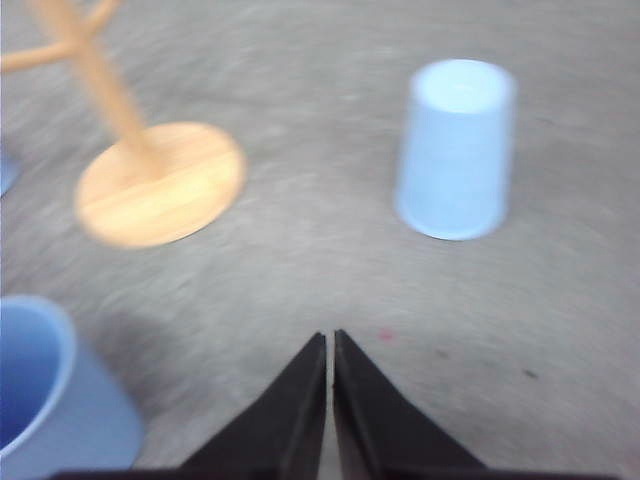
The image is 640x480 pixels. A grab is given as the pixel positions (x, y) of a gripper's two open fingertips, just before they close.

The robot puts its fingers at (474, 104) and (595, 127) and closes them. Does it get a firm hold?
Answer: No

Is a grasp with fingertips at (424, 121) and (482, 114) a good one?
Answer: No

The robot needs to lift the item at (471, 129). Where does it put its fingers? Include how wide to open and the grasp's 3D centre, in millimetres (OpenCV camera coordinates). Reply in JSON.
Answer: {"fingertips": [[393, 126], [524, 135]], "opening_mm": 85, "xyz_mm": [86, -72, 305]}

